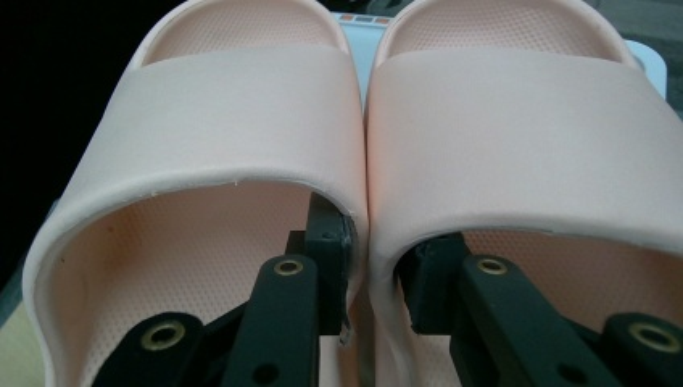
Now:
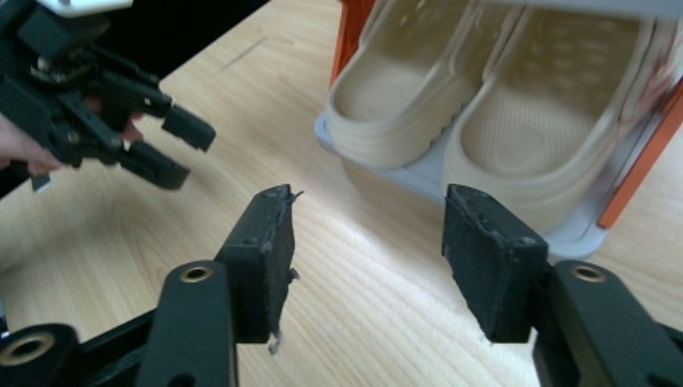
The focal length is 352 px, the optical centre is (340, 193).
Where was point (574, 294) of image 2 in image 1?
on the gripper
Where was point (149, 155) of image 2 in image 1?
moved
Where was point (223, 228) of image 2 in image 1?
out of view
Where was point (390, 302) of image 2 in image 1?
out of view
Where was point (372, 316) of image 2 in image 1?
out of view
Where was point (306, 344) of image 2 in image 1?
out of view
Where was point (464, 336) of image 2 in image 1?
out of view
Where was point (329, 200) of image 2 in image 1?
out of view
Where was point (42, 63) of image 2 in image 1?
out of view
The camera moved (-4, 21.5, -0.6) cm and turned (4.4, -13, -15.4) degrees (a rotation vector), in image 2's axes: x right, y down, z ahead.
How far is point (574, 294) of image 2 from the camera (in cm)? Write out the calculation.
Match in image 1: it moves with the camera, so can't triangulate
Depth ≈ 6.2 cm
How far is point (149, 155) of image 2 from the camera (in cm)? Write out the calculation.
Match in image 1: it moved, so can't triangulate
Depth ≈ 22.7 cm
